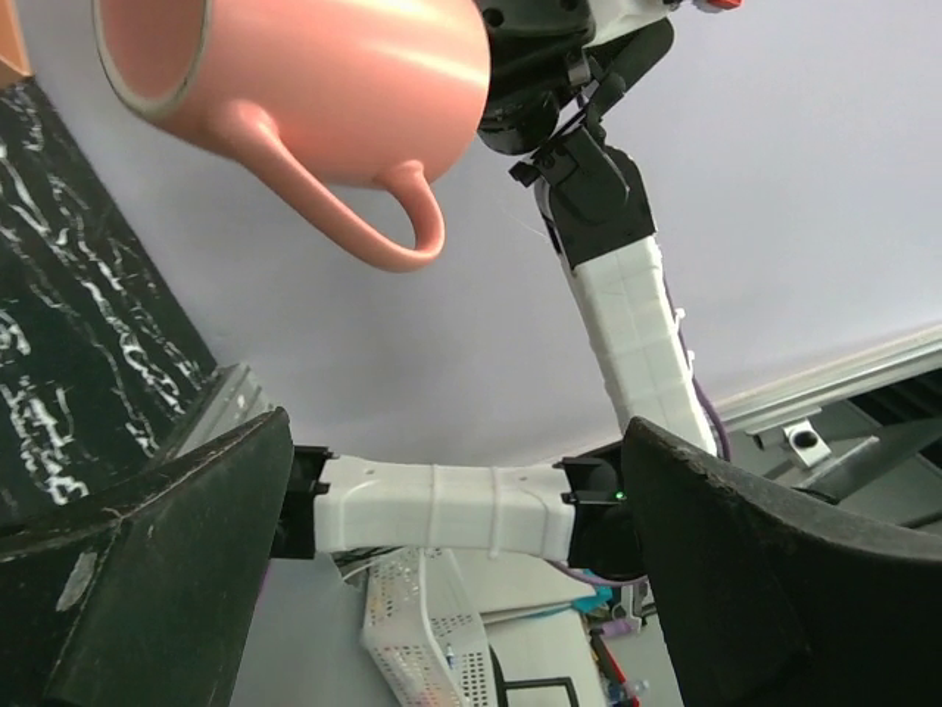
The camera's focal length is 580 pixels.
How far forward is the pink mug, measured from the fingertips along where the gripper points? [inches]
About 3.2in along the axis.
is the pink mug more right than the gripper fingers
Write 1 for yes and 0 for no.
0
